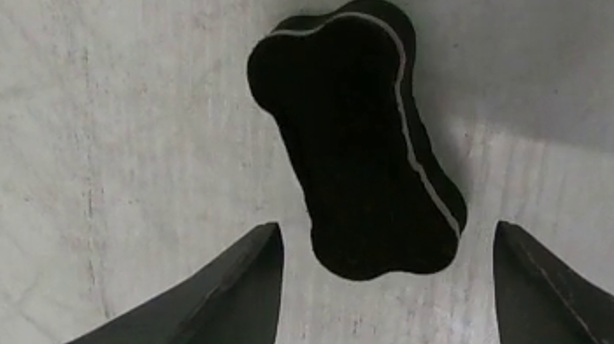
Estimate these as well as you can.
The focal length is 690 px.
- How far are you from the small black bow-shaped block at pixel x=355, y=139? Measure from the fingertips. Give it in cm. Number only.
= 2.8
